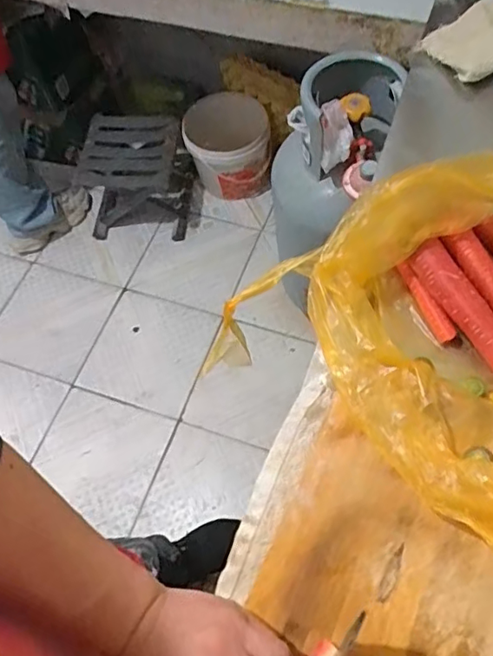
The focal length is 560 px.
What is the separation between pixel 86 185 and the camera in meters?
1.60

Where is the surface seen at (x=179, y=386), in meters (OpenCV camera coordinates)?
(-0.171, 0.147, 1.450)

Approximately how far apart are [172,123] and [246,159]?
231 mm

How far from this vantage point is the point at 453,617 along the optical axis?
0.46 meters

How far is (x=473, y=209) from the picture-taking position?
0.56m

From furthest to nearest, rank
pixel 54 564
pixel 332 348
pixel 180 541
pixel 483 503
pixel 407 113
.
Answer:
pixel 180 541
pixel 407 113
pixel 332 348
pixel 483 503
pixel 54 564

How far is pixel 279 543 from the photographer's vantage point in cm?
49.0

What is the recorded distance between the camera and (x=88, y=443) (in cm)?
139.3

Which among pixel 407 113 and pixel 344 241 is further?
pixel 407 113

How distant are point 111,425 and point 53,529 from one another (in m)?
1.06

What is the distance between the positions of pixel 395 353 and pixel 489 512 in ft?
0.54

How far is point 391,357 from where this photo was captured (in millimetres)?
547

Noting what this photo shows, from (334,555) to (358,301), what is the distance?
0.780ft

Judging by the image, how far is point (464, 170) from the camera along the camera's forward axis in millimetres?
514

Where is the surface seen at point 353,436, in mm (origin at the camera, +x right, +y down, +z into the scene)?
(102, 102, 531)

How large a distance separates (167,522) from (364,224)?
96.9cm

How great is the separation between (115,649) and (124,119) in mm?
1468

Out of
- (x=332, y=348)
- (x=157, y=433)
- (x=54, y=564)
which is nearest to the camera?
(x=54, y=564)

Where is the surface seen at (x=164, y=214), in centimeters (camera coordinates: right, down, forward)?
(-25.0, -34.9, 169.6)

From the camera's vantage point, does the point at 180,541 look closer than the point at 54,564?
No

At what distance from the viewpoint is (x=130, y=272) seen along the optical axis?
163.3 centimetres

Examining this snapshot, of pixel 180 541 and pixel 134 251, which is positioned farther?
pixel 134 251

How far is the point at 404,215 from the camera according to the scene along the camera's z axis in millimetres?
548
